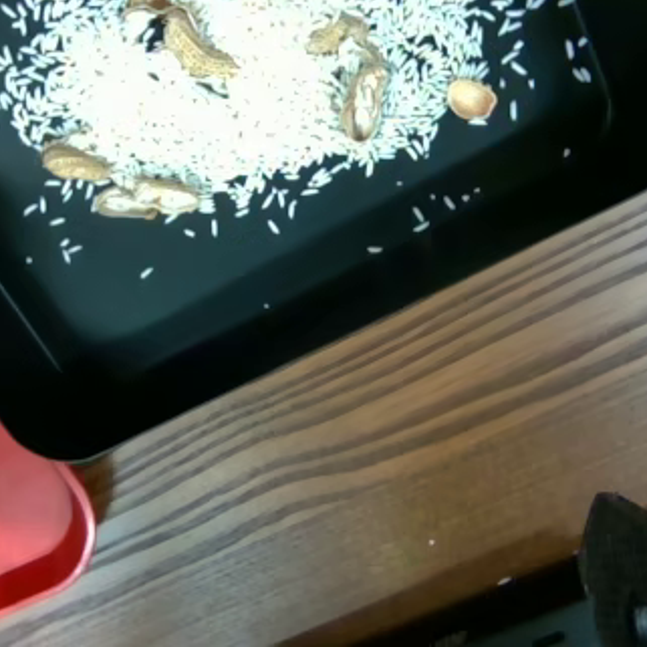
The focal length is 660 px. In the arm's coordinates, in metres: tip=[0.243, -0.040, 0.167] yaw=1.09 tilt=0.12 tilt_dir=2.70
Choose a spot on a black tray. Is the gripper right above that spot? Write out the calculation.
Black tray: at (93, 347)
Going straight down, the gripper lands at: (272, 235)
Gap right in the image ≈ -0.076 m
Gap up in the image ≈ -0.051 m
Image right, in the arm's axes = (cos(yaw), sin(yaw)) = (cos(1.09), sin(1.09)) = (0.462, 0.887)
Image up, in the arm's axes = (-sin(yaw), cos(yaw)) = (-0.887, 0.462)
Move = gap right · image right + gap up · image up = -0.076 · (0.462, 0.887) + (-0.051) · (-0.887, 0.462) = (0.010, -0.091) m
Goal = tip + move = (0.243, -0.040) + (0.010, -0.091) = (0.253, -0.131) m
Length of the move = √(0.010² + (-0.091)²) = 0.092 m
Lined up (within 0.02 m)? 0.092 ≥ 0.02, so no
